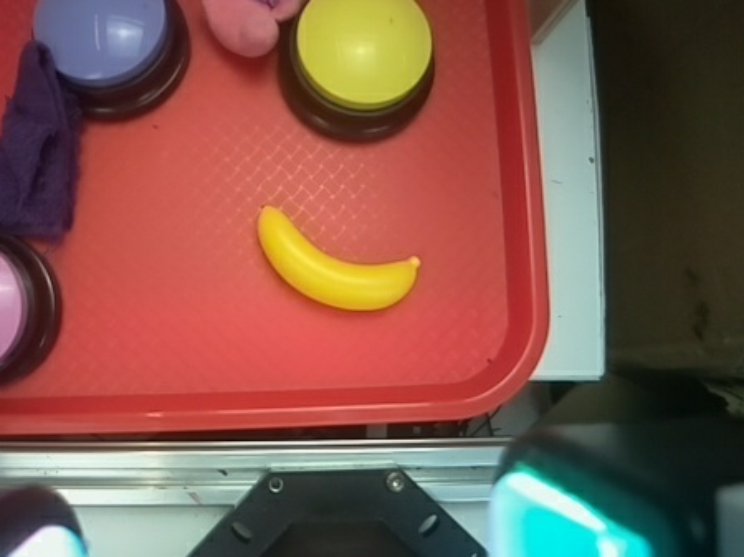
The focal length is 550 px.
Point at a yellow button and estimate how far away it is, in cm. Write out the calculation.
Pixel: (364, 40)
Edges: (296, 44), (432, 44)
Apparent span = 432 - 296 = 136 px
True span ≈ 7.0 cm
Distance = focal length * true span / apparent span = 550 * 7.0 / 136 = 28.3 cm
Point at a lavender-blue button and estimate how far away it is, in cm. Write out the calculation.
Pixel: (100, 19)
Edges: (33, 23), (166, 23)
Apparent span = 166 - 33 = 133 px
True span ≈ 6.8 cm
Distance = focal length * true span / apparent span = 550 * 6.8 / 133 = 28.1 cm
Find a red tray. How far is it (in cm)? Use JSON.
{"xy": [184, 338], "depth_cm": 29.8}
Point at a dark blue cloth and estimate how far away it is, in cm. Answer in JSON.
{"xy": [19, 192], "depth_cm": 27.7}
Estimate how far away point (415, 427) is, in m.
0.297
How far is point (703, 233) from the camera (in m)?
0.304
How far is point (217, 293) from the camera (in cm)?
29.9
